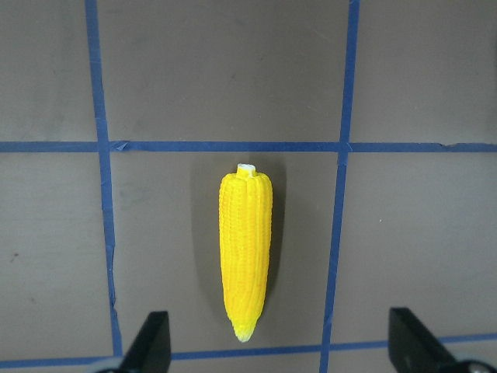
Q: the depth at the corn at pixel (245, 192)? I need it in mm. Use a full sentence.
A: The z-distance from the camera to the corn at pixel (245, 192) is 325 mm.
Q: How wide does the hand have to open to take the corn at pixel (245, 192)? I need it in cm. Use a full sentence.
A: The true width of the corn at pixel (245, 192) is 4.6 cm.
